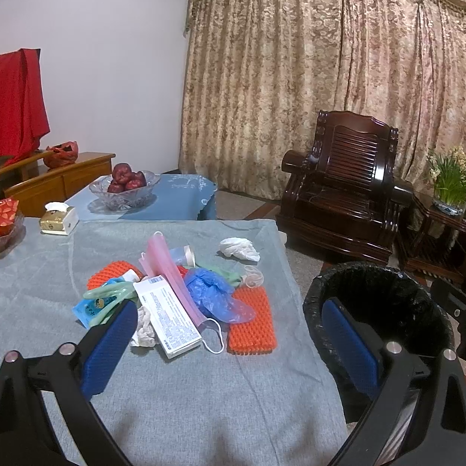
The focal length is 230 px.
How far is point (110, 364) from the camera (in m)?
0.073
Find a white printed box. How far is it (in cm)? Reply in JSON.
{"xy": [168, 318], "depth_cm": 30.4}
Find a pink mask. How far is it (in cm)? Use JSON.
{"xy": [170, 267], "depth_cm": 36.3}
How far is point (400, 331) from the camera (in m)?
0.401
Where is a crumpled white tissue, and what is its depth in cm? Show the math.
Pixel: (239, 248)
Opposite edges: (219, 244), (258, 252)
Size in pixels = √((258 − 219)² + (252 − 244)²) = 40 px
Real size ≈ 8.7 cm
Distance from the camera = focal length × real size / size in pixels = 230 × 8.7 / 40 = 50.0 cm
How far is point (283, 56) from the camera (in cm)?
165.1
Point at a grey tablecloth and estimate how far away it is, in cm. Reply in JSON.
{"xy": [192, 391], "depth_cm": 24.6}
